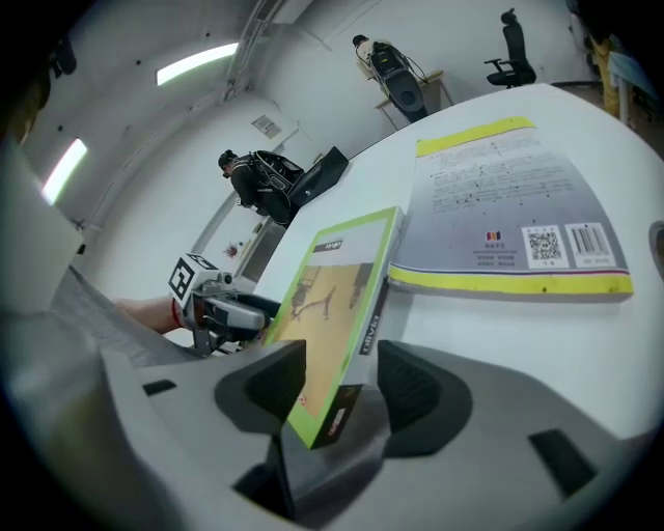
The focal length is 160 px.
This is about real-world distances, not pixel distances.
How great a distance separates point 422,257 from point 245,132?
150.07 inches

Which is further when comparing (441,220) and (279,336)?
(279,336)

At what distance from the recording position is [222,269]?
2.26 m

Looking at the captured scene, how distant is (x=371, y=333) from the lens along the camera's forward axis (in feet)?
0.39

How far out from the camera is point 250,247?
1.73 metres

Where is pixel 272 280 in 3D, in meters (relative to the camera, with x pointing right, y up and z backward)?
(-0.185, -0.042, -0.418)

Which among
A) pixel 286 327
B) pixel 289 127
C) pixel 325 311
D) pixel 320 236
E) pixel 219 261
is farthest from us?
pixel 289 127

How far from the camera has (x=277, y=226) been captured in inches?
112.26

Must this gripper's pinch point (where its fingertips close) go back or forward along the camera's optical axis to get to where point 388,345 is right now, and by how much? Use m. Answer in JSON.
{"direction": "back", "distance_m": 0.024}

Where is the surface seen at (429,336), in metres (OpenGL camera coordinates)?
(0.069, -0.054, -0.104)

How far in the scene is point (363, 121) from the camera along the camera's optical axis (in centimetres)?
239.0

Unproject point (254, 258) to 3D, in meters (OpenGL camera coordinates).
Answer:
(-1.502, 0.126, -2.610)

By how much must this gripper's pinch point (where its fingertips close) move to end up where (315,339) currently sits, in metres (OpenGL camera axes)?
(-0.015, -0.018, -0.035)

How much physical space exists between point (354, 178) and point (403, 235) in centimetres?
31.6

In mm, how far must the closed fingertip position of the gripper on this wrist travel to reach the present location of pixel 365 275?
64

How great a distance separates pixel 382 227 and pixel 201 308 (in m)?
0.26

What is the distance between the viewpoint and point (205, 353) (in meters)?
0.18

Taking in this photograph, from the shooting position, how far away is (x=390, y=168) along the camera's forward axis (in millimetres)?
280

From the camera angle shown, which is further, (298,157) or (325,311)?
(298,157)

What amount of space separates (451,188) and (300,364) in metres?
0.21

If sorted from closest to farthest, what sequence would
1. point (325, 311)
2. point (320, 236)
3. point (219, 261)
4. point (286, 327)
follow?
point (325, 311) → point (286, 327) → point (320, 236) → point (219, 261)

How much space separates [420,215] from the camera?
14.6 centimetres

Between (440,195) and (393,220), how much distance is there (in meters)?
0.06

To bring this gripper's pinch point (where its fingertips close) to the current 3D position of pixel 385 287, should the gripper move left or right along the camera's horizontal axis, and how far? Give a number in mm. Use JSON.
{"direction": "right", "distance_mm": 48}

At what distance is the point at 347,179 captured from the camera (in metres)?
0.42

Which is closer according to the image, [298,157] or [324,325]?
[324,325]

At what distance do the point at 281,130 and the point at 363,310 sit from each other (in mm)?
4135
